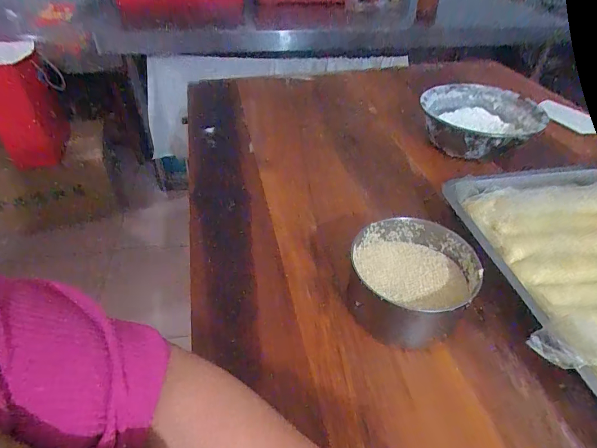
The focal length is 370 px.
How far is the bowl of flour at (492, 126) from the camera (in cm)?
73.5
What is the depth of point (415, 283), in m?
0.405
